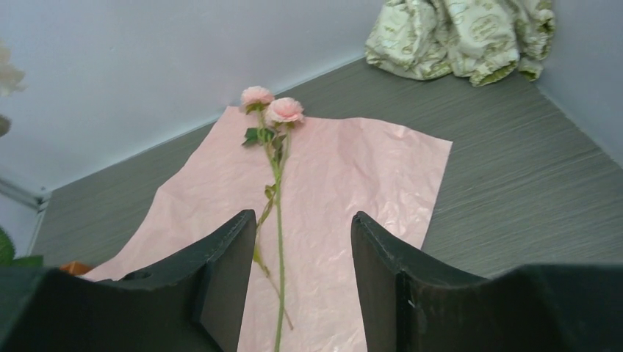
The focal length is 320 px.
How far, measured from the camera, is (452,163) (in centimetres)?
50.5

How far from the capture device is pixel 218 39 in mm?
647

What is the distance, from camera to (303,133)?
0.64m

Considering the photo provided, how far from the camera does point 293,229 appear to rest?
533 mm

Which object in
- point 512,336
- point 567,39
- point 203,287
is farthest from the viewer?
point 567,39

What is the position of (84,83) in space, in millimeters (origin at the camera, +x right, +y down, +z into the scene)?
(-468, -204, 661)

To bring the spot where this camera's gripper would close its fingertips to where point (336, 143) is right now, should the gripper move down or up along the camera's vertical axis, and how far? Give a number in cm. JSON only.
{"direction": "up", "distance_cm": 8.7}

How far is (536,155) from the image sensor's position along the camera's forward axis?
46.7 cm

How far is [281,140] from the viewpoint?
2.132 feet

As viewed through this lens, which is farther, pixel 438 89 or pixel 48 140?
pixel 48 140

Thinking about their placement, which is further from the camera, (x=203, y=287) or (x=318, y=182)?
(x=318, y=182)

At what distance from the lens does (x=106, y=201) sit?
746 mm

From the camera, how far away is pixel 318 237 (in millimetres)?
510

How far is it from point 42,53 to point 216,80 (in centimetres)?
32.3

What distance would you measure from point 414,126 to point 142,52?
0.55 meters

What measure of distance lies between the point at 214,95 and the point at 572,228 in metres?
0.70

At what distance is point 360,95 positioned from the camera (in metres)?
0.65

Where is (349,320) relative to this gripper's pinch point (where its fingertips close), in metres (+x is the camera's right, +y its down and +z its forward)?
(0.059, 0.172, 0.278)

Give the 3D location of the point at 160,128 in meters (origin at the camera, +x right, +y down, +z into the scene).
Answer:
(-0.365, -0.128, 0.786)

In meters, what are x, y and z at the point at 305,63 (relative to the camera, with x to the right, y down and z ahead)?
(-0.005, -0.267, 0.726)

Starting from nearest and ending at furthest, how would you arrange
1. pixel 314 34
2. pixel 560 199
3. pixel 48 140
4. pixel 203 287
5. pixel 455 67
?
pixel 203 287 < pixel 560 199 < pixel 455 67 < pixel 314 34 < pixel 48 140

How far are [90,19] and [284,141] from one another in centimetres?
41.7

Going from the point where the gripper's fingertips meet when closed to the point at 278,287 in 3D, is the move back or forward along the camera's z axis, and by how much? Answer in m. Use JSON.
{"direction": "forward", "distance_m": 0.338}

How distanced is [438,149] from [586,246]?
8.98 inches

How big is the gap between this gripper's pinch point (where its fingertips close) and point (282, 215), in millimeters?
410

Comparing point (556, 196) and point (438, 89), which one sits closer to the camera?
point (556, 196)

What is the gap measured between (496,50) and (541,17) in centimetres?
6.9
